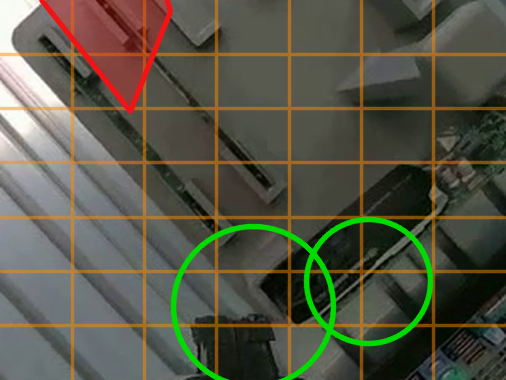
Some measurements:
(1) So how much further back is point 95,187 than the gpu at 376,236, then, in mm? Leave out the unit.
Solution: 62
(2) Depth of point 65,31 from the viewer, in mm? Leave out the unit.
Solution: 349
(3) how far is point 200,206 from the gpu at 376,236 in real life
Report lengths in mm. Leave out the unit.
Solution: 93
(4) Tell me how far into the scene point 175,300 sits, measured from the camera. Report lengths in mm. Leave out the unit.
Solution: 377
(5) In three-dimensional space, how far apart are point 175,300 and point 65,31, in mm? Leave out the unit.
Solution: 160
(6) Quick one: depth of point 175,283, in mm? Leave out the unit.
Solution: 376
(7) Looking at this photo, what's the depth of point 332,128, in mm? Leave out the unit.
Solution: 368
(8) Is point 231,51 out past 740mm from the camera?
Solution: Nope.
